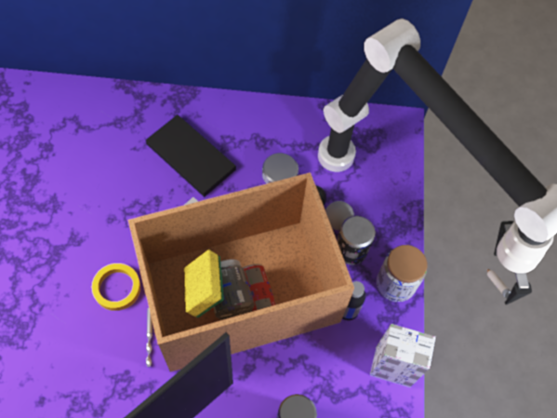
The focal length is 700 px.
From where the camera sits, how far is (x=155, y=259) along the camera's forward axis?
5.066 ft

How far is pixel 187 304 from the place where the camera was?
4.394ft

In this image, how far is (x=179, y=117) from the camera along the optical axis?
5.591 feet

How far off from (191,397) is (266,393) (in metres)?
0.333

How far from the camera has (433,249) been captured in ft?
8.103

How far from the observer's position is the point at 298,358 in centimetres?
147.7

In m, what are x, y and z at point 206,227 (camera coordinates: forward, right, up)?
(1.481, -0.153, -0.040)

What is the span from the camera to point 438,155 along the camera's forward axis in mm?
2643

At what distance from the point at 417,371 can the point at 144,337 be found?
573 mm

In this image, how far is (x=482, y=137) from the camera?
1.161m

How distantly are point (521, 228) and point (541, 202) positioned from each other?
6.3 centimetres

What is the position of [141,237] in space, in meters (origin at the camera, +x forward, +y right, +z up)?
(1.427, -0.282, -0.060)

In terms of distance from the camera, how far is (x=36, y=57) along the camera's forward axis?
1723 millimetres

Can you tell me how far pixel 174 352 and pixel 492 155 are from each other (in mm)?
684

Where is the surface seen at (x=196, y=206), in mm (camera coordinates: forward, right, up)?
(1381, -163, 6)

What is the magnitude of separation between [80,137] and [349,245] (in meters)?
0.717

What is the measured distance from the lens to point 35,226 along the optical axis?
5.200 ft
